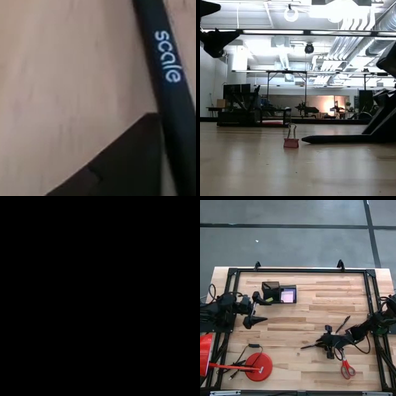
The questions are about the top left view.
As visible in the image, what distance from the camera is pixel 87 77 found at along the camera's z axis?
12.7 cm

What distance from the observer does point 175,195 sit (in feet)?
0.34

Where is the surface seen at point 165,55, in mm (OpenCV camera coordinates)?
(20, -12, 117)

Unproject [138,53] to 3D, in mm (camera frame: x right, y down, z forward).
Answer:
(13, -14, 128)

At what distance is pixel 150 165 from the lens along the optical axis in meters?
0.08

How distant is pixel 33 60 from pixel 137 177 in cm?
7.1

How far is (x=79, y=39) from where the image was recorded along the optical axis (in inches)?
5.30

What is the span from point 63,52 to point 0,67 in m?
0.02

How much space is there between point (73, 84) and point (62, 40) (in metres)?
0.02

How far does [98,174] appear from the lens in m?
0.07

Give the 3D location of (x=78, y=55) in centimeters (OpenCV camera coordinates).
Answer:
(-0.6, -1.4, 13.2)

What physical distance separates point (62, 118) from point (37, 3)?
1.84 inches

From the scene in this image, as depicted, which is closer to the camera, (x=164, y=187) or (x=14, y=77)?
(x=164, y=187)

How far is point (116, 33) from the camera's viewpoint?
0.437 feet

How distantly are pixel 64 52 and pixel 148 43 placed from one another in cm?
2.8

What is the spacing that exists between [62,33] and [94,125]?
36mm

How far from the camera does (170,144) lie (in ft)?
0.34

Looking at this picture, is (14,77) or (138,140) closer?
(138,140)

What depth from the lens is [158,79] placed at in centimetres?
11.4

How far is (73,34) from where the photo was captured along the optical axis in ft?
0.45
